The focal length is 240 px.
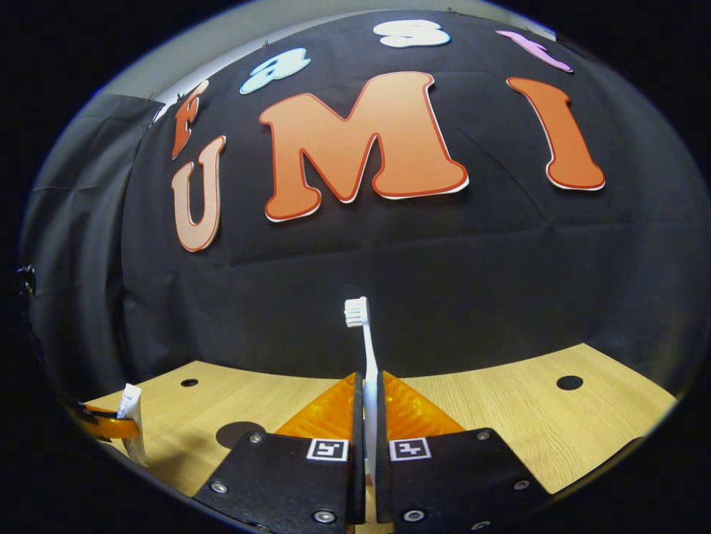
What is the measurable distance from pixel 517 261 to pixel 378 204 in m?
0.265

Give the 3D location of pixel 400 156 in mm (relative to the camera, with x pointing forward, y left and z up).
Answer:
(350, -72, 207)

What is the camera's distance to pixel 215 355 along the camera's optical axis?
60.2cm

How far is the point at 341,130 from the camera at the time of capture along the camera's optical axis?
1.198ft

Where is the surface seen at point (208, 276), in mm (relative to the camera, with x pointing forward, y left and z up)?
(533, 383, -24)

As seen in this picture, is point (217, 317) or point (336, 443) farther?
point (217, 317)

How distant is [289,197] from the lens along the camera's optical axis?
421 mm

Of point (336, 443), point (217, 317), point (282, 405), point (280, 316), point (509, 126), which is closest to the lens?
point (336, 443)

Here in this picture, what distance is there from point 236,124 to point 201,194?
21.9 centimetres

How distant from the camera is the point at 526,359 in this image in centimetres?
39.1

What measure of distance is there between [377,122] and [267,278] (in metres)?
0.407

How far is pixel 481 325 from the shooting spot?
390 millimetres

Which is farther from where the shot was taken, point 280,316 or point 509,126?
point 280,316

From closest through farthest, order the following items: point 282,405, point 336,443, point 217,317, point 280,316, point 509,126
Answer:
1. point 336,443
2. point 509,126
3. point 282,405
4. point 280,316
5. point 217,317

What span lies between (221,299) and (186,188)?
37.4cm

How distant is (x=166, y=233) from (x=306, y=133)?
57.0 centimetres

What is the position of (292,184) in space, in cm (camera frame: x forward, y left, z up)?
(41.4, 12.0, 17.7)

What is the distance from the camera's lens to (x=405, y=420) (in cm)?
8.1

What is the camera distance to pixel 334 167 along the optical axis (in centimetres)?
38.5

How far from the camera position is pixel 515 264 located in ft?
1.129

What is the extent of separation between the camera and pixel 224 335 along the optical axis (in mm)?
564

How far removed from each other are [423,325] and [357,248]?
7.92 inches

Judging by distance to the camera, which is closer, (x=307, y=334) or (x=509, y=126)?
(x=509, y=126)
